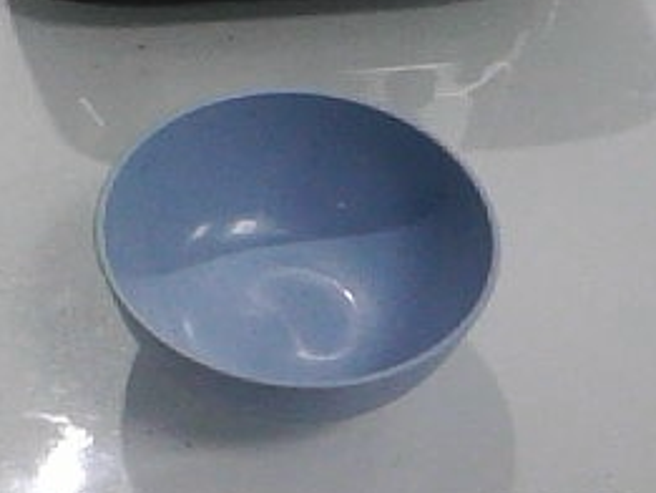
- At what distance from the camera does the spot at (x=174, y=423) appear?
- approx. 423 mm
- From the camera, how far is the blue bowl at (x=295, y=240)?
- approx. 472 mm
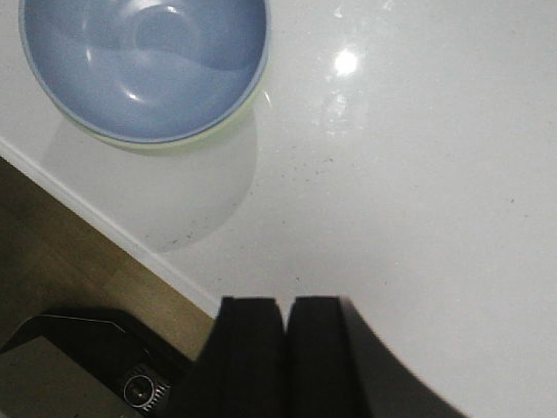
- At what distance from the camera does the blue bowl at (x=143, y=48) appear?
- approx. 335 mm
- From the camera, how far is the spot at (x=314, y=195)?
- approx. 326 mm
